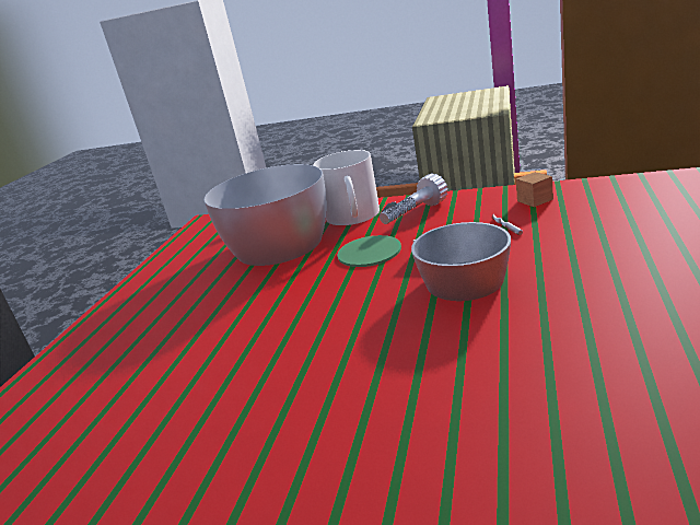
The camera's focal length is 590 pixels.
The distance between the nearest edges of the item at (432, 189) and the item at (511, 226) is 10.0 centimetres.
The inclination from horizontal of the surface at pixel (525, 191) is 90°.
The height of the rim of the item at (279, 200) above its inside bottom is 9.8 centimetres.
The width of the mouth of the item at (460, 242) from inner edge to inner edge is 10.8 centimetres.
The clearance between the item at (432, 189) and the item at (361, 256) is 1.9 centimetres.
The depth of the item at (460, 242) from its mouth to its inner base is 4.9 centimetres.
